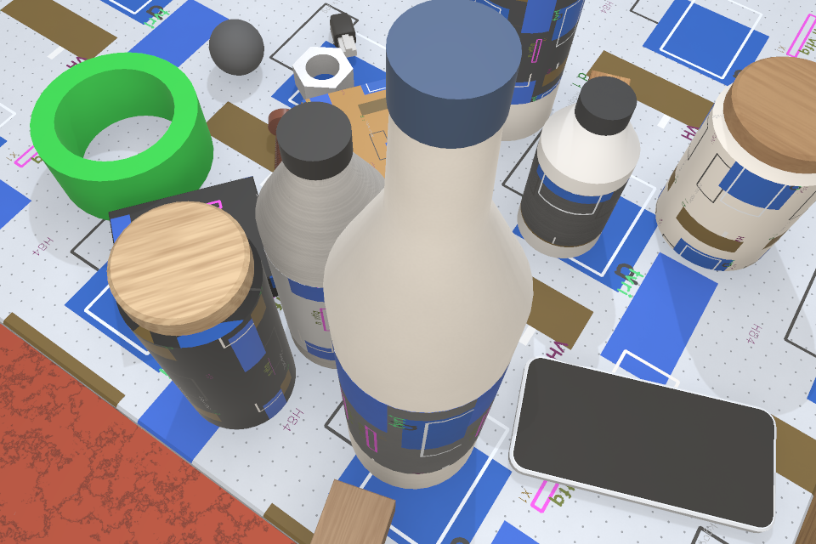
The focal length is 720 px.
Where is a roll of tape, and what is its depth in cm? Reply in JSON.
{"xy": [109, 103], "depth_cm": 50.6}
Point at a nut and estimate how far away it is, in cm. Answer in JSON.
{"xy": [320, 65], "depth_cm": 54.1}
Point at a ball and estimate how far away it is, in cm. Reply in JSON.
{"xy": [236, 47], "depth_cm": 51.4}
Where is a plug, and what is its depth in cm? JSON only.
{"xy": [343, 33], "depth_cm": 55.0}
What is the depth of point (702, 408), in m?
0.43
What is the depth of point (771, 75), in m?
0.39
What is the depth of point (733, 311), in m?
0.47
